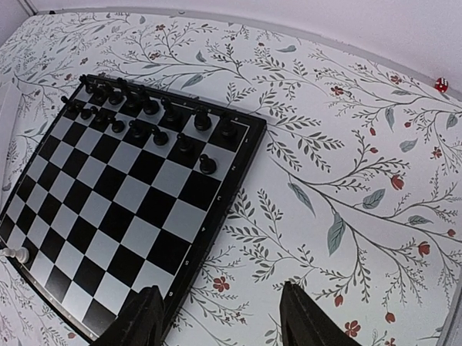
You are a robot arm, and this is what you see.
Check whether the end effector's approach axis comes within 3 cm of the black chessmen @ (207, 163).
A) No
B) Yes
B

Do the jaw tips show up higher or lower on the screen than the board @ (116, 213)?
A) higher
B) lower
B

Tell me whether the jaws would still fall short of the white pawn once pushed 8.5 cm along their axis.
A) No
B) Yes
B

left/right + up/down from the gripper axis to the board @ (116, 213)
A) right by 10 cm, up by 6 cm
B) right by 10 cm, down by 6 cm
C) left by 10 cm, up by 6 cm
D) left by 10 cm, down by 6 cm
D

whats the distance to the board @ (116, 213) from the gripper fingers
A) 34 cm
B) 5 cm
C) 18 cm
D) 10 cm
C

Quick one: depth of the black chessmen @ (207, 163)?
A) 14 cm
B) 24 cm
B

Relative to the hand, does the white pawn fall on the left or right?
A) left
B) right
A

